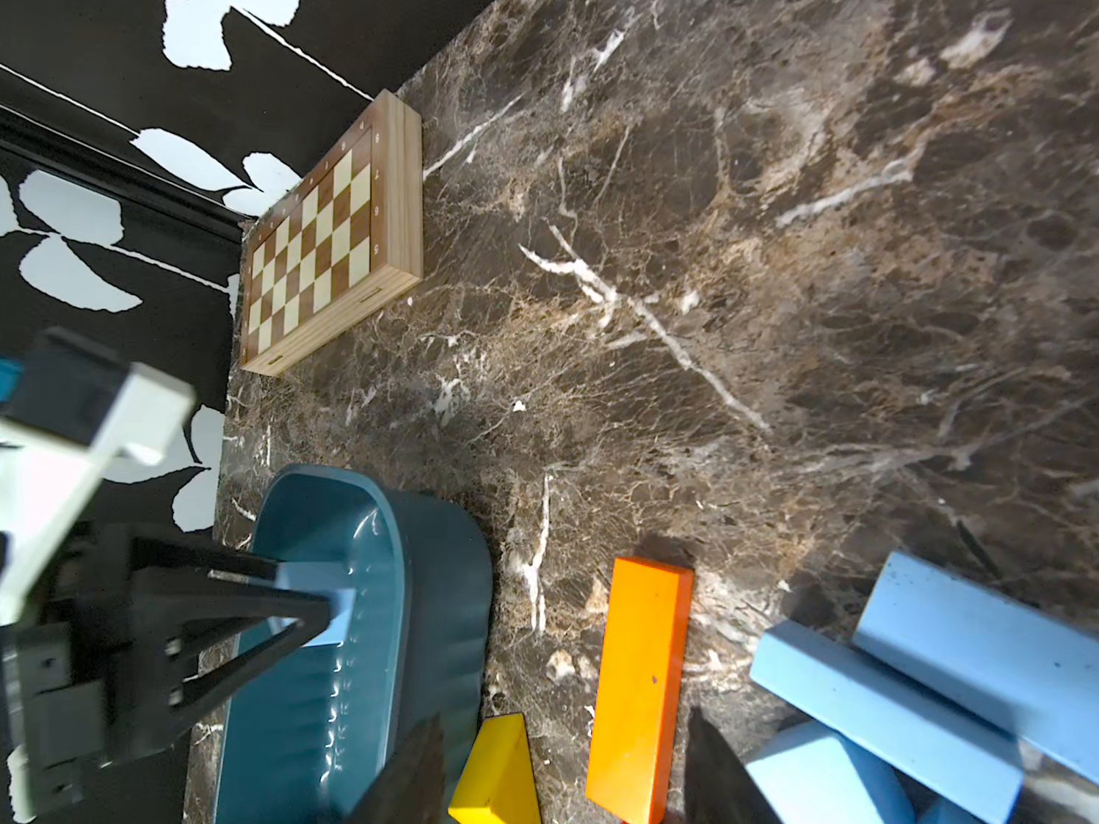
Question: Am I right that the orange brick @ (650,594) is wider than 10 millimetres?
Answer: Yes

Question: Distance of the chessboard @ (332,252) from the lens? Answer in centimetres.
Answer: Around 35.8 centimetres

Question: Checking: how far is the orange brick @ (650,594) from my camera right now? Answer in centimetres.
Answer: Around 18.8 centimetres

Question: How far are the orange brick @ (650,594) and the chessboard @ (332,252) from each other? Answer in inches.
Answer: Around 12.6 inches

